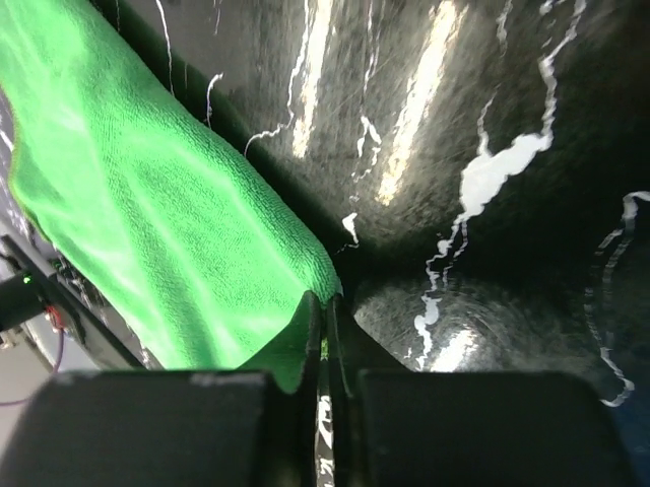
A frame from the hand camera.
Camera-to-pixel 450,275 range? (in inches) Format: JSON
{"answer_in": 4.9}

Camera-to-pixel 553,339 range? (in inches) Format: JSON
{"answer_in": 4.5}

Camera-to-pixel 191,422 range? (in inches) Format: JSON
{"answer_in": 1.2}

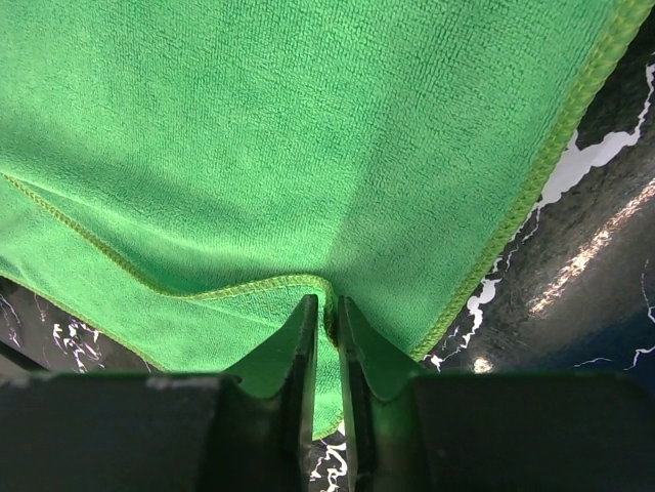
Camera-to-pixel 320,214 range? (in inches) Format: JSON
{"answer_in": 5.8}

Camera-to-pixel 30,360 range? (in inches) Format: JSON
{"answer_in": 15.2}

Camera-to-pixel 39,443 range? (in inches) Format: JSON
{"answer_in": 1.2}

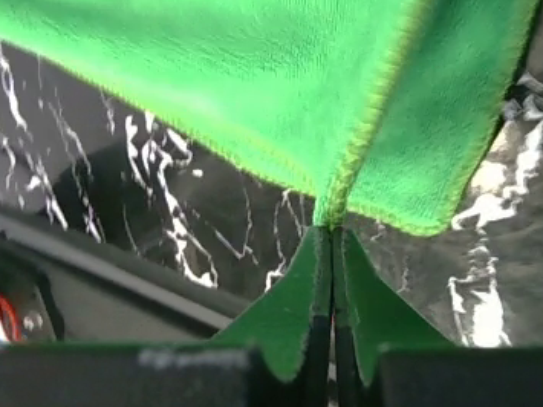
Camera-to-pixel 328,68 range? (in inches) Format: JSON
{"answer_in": 7.5}

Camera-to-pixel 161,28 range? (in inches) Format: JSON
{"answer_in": 8.7}

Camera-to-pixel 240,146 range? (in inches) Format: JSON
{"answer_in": 9.1}

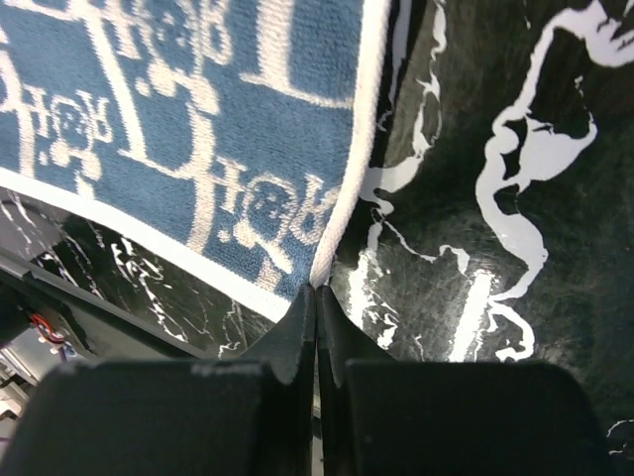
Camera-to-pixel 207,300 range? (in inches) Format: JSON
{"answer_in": 9.4}

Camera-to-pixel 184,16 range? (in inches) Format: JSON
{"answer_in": 5.0}

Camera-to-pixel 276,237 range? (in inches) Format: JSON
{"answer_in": 6.2}

